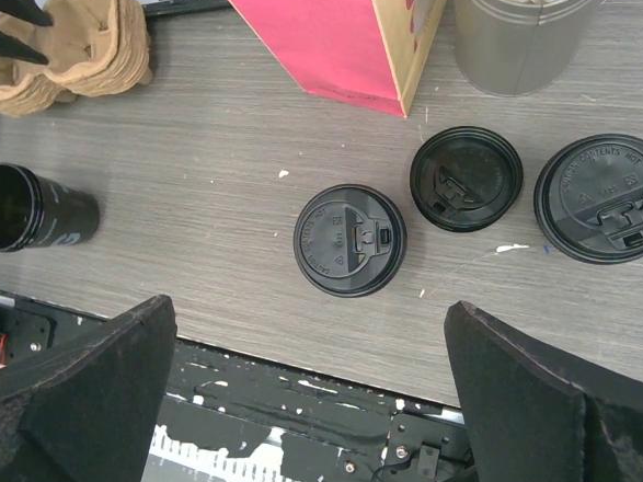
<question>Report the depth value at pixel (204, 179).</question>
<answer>The depth is 52 cm.</answer>
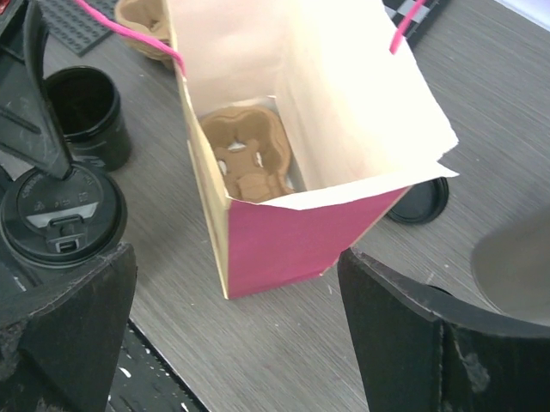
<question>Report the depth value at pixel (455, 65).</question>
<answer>The depth is 55 cm.</answer>
